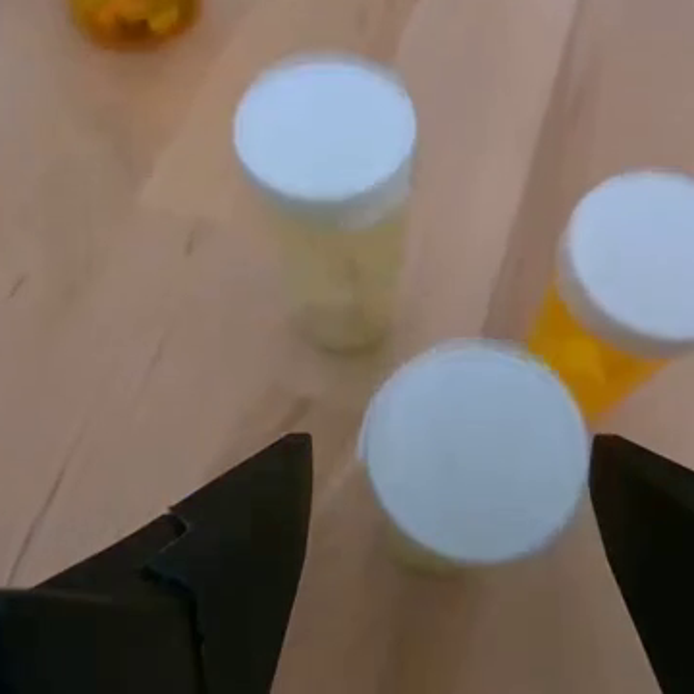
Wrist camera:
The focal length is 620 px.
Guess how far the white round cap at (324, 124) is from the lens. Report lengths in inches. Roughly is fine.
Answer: 4
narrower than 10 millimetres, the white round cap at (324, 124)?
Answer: no
